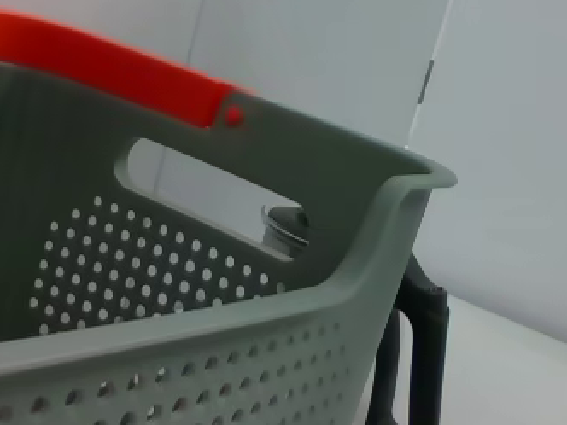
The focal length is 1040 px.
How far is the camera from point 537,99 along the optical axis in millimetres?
948

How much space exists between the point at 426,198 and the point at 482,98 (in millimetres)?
629

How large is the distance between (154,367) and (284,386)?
7.5 centimetres

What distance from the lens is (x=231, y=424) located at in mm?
310

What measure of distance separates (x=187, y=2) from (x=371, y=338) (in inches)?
12.72

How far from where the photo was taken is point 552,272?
0.952 meters

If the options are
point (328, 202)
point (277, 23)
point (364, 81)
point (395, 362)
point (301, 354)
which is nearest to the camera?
point (301, 354)

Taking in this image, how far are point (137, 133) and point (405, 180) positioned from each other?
183mm

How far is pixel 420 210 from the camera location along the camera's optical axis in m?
0.371

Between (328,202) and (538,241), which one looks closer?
(328,202)

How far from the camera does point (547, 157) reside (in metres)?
0.947

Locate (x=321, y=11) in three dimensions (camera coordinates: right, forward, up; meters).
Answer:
(0.029, 0.772, 0.151)

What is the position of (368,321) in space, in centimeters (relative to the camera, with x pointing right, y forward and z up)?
(3.0, 37.2, -3.9)

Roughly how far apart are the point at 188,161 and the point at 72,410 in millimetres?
454

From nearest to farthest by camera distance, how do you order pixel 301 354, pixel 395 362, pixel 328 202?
pixel 301 354 → pixel 328 202 → pixel 395 362

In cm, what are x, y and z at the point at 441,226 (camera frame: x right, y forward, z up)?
(15.3, 100.4, -1.3)

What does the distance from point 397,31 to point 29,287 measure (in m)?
0.479

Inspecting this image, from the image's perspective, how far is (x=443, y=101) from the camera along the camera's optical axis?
994 millimetres

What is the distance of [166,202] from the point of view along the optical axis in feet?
1.603

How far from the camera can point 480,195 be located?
98.2 cm

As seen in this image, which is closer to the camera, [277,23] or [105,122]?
[105,122]

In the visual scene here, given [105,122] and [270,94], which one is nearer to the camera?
[105,122]

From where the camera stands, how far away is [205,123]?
472 millimetres
